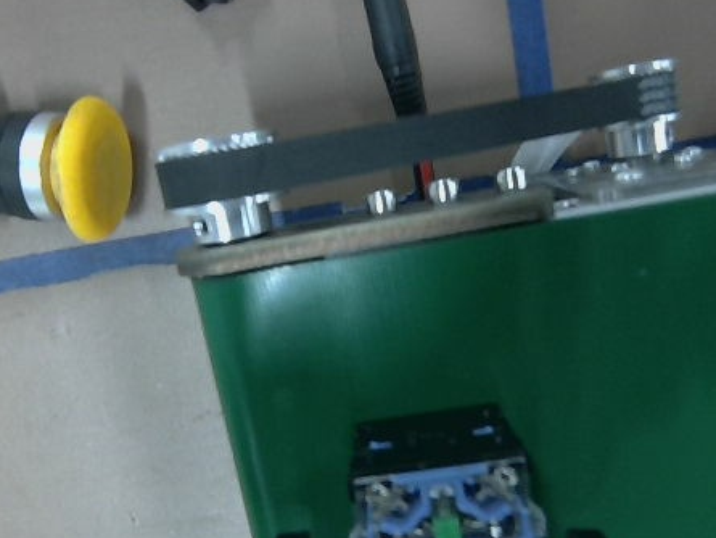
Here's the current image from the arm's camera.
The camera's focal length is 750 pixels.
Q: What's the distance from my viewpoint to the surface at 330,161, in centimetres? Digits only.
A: 16.0
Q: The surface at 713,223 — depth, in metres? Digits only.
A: 0.155
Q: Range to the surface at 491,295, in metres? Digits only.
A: 0.158
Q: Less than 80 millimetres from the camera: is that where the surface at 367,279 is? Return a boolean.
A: false
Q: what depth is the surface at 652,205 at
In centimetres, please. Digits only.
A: 15.4
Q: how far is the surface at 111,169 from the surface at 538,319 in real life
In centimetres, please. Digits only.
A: 12.2
